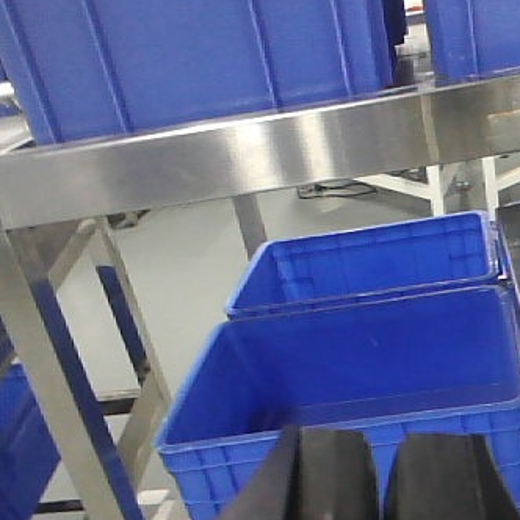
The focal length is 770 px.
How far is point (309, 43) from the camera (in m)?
0.627
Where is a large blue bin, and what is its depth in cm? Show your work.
Location: (105, 52)
Endpoints: (2, 57), (390, 57)
Size in the image = 390 - 2 = 388 px
True size: about 32.2 cm
Distance from the camera = focal length * true size / size in the image = 770 * 32.2 / 388 = 63.9 cm
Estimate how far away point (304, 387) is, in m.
1.192
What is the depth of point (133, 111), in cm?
66.1
